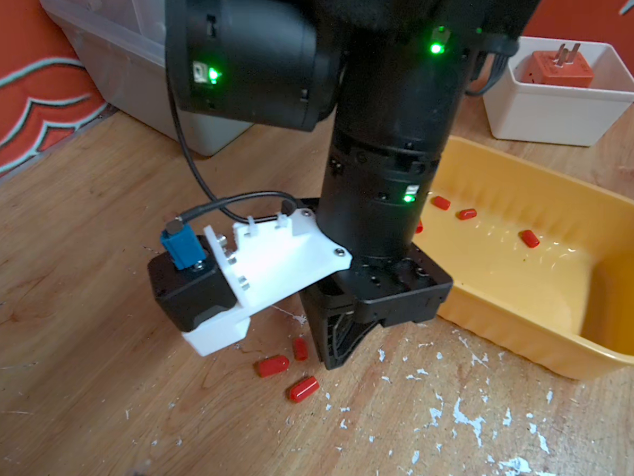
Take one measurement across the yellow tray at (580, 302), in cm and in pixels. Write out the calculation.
True span ≈ 16.8 cm
Edges: (524, 356), (586, 182)
Span in the image = √((586 - 524)² + (356 - 182)²) = 185 px
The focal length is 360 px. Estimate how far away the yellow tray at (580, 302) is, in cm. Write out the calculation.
Depth = focal length × true span / span in the image = 360 × 16.8 / 185 = 32.7 cm
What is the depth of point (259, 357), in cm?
29.9
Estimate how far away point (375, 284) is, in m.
0.194
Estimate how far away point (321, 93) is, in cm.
15.2
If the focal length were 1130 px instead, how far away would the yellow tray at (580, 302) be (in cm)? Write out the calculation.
Depth = focal length × true span / span in the image = 1130 × 16.8 / 185 = 102.6 cm
